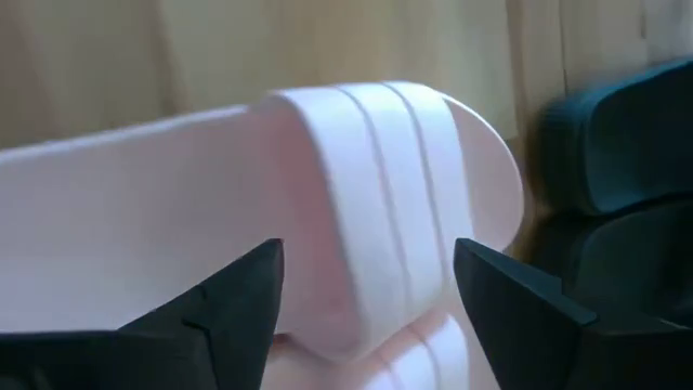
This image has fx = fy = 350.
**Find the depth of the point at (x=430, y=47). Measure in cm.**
17.9 cm

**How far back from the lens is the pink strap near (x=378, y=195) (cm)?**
12.9 cm

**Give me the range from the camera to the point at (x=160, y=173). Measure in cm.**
16.3 cm

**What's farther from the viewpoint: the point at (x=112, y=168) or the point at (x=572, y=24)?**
The point at (x=572, y=24)

